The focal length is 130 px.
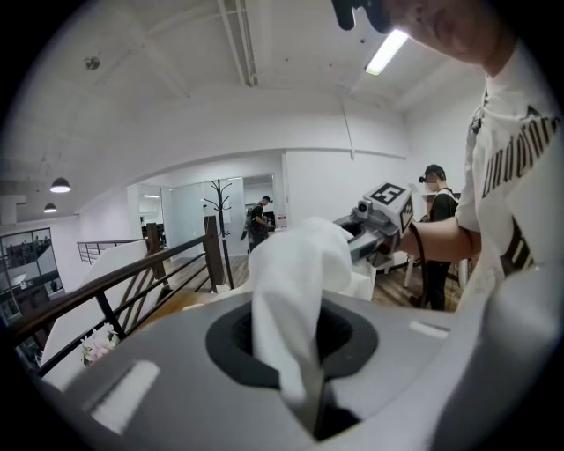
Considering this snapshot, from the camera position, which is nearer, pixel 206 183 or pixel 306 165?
pixel 306 165

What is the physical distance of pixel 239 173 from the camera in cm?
355.7

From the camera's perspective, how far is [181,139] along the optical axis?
1.670 m

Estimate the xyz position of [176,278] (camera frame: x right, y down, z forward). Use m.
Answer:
(-2.399, 1.234, 2.394)

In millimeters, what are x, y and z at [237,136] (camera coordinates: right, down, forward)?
(-685, -1308, 1712)

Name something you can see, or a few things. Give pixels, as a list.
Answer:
- white clothing [295,292]

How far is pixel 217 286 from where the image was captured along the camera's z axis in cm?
206.4

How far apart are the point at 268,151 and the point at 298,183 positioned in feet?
2.141

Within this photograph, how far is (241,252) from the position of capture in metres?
4.060

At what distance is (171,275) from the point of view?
1027 millimetres

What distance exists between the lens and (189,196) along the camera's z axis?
3.602 m

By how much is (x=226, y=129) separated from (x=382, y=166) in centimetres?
262.0

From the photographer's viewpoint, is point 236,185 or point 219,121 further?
point 236,185

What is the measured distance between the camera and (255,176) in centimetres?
366.8

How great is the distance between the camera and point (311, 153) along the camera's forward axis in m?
1.813

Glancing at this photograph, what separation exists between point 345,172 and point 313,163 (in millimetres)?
534

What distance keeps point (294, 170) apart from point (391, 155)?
182.4 cm
